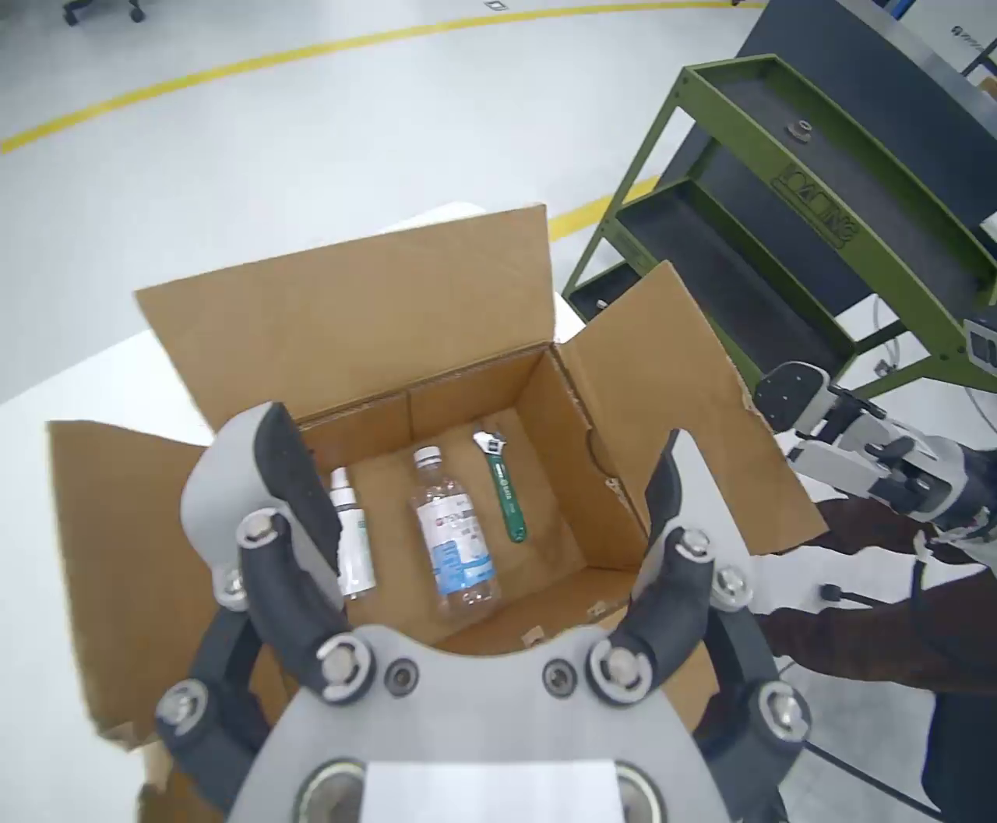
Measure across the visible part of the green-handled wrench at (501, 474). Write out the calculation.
Physical span ≈ 13.1 cm
Edge pixels: (486, 431), (524, 539)
Span in the image = √((524 - 486)² + (539 - 431)²) = 114 px
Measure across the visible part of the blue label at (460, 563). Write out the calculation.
Physical span ≈ 4.7 cm
Edge pixels: (454, 542), (468, 588)
Span in the image = √((468 - 454)² + (588 - 542)²) = 48 px
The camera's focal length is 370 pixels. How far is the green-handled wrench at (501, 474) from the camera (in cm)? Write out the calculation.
Distance = focal length × physical span / span in the image = 370 × 13.1 / 114 = 42.5 cm
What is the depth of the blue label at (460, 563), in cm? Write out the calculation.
Distance = focal length × physical span / span in the image = 370 × 4.7 / 48 = 36.2 cm
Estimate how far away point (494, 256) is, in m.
0.30
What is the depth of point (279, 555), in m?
0.07
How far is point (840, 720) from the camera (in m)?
1.00
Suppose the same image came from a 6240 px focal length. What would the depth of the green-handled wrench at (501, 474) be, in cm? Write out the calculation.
Distance = focal length × physical span / span in the image = 6240 × 13.1 / 114 = 717.1 cm
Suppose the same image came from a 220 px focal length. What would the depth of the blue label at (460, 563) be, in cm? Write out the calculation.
Distance = focal length × physical span / span in the image = 220 × 4.7 / 48 = 21.5 cm
